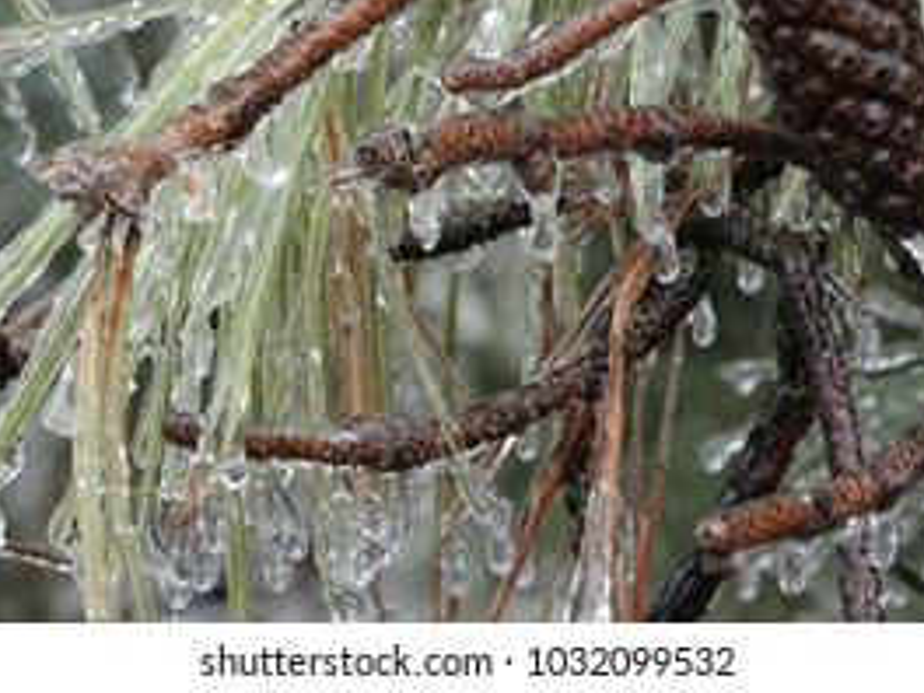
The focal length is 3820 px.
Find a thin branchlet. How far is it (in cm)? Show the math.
Position in the image: (474, 418)
Edges: (173, 439), (698, 299)
Size in the image = √((698 - 173)² + (439 - 299)²) = 543 px
True size ≈ 8.7 cm
Depth = focal length × true size / size in the image = 3820 × 8.7 / 543 = 61.2 cm
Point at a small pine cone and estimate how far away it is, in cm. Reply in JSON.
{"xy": [852, 64], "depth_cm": 58.1}
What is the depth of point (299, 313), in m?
0.64
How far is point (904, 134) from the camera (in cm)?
58.8
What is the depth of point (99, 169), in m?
0.52
